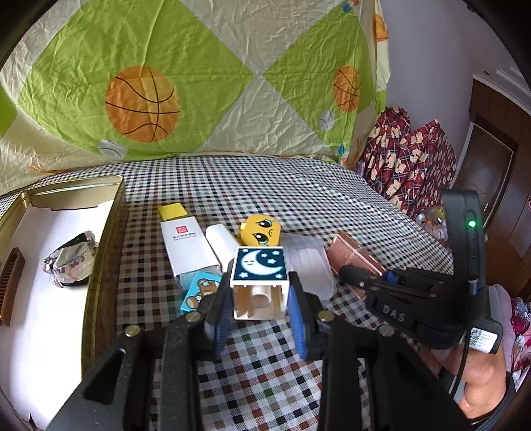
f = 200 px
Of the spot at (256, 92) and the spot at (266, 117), the spot at (266, 117) is lower.
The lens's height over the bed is 6.1 in.
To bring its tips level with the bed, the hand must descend 2.0 in.
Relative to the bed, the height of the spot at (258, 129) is 3.1 in.
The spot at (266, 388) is 0.0 in above the bed.
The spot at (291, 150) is 1.2 in above the bed.
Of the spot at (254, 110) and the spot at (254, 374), the spot at (254, 110) is higher.
